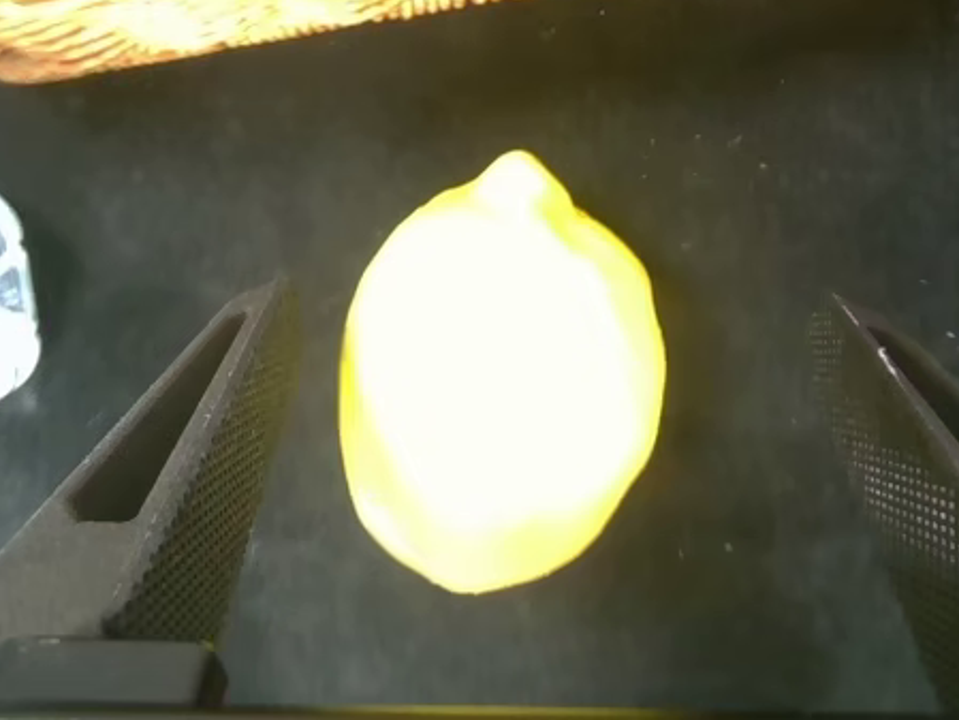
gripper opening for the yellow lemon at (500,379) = 0.070 metres.
